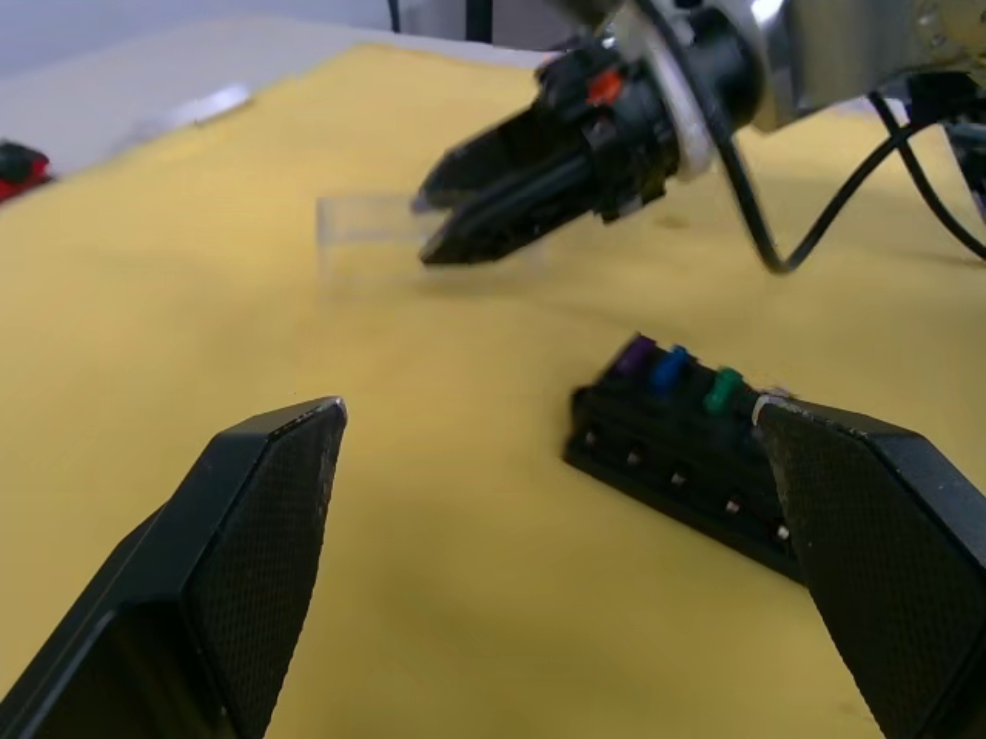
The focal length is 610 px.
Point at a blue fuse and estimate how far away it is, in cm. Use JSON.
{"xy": [666, 376], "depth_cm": 19.5}
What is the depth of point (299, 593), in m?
0.080
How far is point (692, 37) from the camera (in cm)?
21.9
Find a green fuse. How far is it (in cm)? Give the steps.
Position in the image: (727, 381)
Edge pixels: (710, 414), (734, 371)
Span in pixels = sqrt((734 - 710)^2 + (414 - 371)^2) = 49 px
Real span: about 1.6 cm
Depth = focal length * real span / span in pixels = 610 * 1.6 / 49 = 19.9 cm
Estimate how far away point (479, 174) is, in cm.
26.8
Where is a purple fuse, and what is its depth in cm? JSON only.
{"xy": [638, 353], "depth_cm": 20.7}
